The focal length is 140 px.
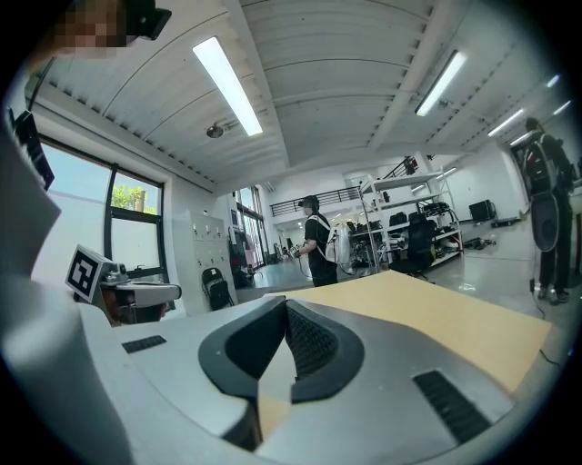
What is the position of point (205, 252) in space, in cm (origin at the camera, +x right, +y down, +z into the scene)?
(-127.8, 32.2, 189.6)

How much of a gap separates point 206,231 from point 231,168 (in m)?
1.427

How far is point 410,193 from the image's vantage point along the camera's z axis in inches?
154.96

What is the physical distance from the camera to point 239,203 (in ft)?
13.899

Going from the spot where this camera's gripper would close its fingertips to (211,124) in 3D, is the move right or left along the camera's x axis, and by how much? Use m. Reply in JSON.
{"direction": "left", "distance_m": 1.044}

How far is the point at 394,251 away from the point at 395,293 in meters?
1.660

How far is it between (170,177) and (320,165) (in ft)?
9.238

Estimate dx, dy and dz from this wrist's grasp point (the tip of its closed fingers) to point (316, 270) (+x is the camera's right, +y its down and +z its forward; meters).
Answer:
(0.304, 0.372, 1.369)

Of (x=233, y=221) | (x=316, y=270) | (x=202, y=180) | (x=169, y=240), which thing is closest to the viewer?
(x=316, y=270)

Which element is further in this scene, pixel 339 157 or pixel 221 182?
pixel 221 182

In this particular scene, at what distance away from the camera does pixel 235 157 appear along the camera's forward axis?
7.438 feet

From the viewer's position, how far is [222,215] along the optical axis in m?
3.284

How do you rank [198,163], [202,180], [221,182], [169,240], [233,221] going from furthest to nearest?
[233,221], [221,182], [202,180], [198,163], [169,240]

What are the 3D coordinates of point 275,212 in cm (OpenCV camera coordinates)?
(-54.8, -69.3, 498.9)

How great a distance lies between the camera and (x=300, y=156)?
266.6 cm

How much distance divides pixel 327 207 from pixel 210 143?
5.043 meters

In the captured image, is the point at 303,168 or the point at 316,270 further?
the point at 303,168

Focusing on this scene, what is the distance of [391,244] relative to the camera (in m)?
1.992

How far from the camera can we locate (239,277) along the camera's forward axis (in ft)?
10.092

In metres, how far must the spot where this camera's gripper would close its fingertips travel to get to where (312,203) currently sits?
1.604

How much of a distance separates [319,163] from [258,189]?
292.6 centimetres

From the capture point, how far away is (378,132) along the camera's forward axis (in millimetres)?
1967

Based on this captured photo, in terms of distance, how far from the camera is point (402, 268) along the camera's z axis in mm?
1486

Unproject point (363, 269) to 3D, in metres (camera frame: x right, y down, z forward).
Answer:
(1.428, 0.732, 2.452)

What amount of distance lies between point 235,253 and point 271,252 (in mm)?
1852

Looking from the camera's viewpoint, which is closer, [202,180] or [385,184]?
[385,184]

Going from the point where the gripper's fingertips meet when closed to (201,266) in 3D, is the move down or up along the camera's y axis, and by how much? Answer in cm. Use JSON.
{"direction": "down", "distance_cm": 44.2}
